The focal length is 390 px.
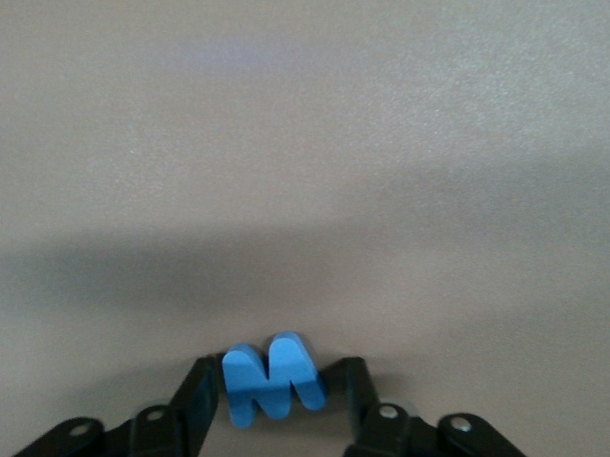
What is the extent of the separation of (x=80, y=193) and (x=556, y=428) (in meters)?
0.208

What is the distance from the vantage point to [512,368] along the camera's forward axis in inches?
5.82

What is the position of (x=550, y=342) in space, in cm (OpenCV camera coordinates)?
(9.3, 4.3, 14.6)

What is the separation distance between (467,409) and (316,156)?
0.115 meters

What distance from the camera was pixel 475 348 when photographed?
0.148 m

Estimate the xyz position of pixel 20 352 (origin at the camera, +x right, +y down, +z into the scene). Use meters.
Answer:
(-0.120, 0.052, 0.162)

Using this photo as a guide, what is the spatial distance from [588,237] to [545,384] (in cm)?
5.9

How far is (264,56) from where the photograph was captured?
0.141 m

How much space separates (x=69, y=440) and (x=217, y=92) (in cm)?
11.8

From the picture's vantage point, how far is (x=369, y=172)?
5.63 inches

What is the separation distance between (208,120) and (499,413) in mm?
160

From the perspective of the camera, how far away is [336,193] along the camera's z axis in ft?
0.474

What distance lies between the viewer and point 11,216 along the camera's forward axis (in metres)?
0.154

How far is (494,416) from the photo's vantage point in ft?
0.494

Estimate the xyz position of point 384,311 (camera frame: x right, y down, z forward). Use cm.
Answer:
(3.0, 3.2, 14.8)

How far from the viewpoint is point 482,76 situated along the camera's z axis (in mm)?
136

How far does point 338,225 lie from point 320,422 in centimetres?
8.1

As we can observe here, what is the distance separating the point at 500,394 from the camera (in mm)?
149
